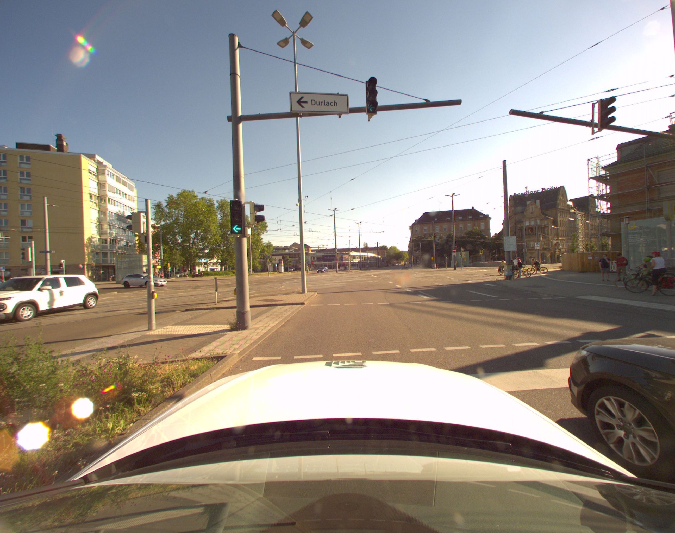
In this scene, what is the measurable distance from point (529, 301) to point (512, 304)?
140 cm

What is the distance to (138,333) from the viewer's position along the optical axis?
647 cm

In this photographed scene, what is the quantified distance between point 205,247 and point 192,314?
61814 millimetres

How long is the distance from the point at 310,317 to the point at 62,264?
60.4m

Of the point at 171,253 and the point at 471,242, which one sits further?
the point at 471,242

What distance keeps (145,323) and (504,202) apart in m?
26.4

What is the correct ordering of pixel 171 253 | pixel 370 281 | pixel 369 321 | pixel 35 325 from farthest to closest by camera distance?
pixel 171 253, pixel 370 281, pixel 35 325, pixel 369 321

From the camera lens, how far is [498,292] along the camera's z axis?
14.1m

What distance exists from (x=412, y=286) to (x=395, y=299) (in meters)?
6.41

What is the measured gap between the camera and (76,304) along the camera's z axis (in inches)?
420

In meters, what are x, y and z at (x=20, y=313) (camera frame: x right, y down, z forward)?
(-11.04, 1.64, 8.68)

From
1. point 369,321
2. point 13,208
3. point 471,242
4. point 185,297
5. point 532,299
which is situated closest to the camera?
point 369,321

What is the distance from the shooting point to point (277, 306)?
9915mm

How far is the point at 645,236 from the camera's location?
61.9 ft

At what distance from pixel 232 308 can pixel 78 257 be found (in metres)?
55.2

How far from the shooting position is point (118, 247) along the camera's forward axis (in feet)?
177

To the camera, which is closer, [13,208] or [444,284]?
[444,284]

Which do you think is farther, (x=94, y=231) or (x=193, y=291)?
(x=94, y=231)

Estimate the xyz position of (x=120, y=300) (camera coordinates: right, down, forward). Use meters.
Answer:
(-12.83, 2.02, 14.60)

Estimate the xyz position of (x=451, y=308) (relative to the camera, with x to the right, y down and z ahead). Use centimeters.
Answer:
(387, 153, 891)

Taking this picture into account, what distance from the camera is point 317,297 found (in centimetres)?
1265

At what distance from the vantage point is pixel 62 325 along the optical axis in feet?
25.4

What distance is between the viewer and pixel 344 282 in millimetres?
22863
